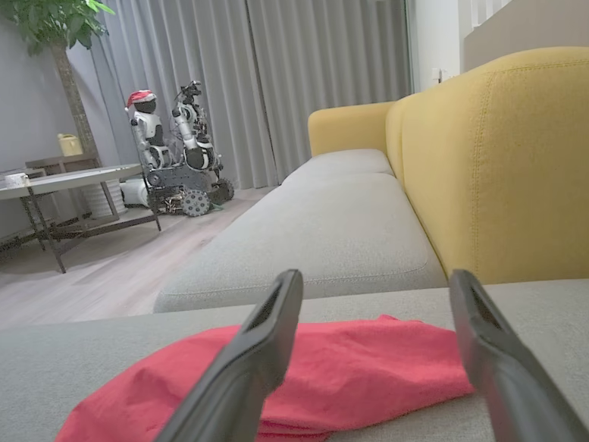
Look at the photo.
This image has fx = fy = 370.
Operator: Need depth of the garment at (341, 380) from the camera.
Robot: about 26.2 centimeters
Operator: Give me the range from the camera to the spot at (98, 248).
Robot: about 257.0 centimeters
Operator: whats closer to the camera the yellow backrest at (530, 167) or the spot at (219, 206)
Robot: the yellow backrest at (530, 167)
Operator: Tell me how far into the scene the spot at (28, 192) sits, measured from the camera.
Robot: about 206.5 centimeters
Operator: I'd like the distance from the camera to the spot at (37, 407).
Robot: about 38.6 centimeters
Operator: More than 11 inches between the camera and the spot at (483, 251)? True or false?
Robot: true
